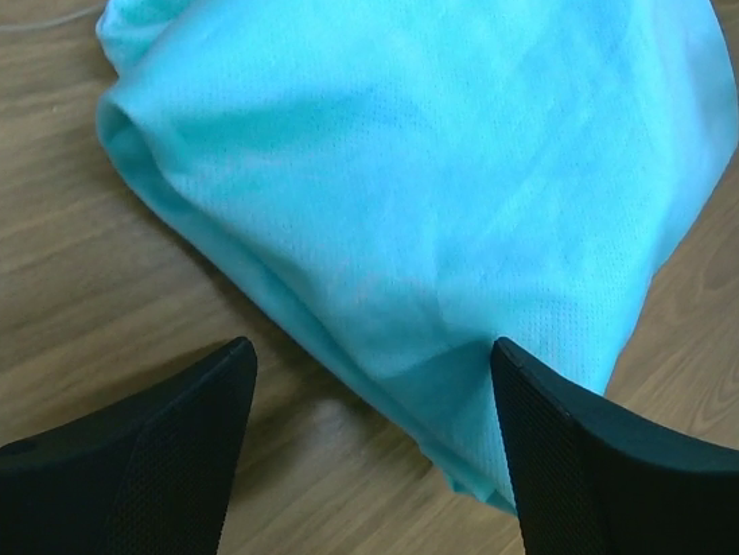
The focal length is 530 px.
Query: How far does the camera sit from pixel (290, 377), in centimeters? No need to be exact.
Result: 16 centimeters.
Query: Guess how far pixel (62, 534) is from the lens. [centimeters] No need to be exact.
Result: 6 centimeters.
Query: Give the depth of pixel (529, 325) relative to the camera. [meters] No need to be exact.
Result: 0.15 meters.
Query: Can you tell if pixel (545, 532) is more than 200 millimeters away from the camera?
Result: No.
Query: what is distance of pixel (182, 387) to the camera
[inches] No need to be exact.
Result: 4 inches.
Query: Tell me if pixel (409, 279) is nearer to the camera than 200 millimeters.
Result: Yes.
